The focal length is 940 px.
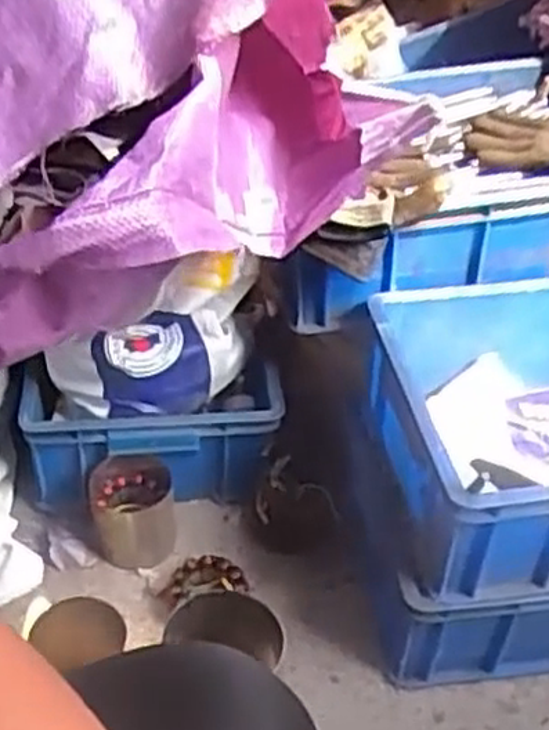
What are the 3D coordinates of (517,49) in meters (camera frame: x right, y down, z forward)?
(0.296, -0.386, 1.211)

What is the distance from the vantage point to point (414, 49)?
1.44 m

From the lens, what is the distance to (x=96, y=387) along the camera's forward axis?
1019 millimetres

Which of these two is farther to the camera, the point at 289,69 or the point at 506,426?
the point at 506,426

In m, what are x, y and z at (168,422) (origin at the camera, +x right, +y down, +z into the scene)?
(-0.119, 0.064, 1.037)

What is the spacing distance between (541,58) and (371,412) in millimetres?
477

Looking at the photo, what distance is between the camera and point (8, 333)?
21.99 inches

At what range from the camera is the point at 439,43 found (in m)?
1.40

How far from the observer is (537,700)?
949mm

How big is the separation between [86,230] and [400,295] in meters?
0.53

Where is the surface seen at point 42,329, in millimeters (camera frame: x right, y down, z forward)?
(-145, -22, 578)

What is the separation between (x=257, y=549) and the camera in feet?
3.54

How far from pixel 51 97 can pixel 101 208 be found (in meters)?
0.22

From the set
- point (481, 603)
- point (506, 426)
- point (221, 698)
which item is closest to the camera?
point (221, 698)

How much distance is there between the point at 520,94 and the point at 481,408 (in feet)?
1.25

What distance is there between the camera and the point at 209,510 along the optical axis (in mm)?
1113

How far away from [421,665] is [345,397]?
0.28 metres

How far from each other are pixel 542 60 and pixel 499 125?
0.424 feet

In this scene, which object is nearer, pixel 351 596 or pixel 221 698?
pixel 221 698

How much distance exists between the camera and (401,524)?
984 millimetres

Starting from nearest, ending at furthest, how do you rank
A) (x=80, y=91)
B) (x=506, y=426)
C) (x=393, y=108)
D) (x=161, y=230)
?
(x=161, y=230), (x=80, y=91), (x=393, y=108), (x=506, y=426)

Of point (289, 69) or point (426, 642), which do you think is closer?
point (289, 69)

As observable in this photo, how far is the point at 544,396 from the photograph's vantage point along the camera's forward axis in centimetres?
104.1
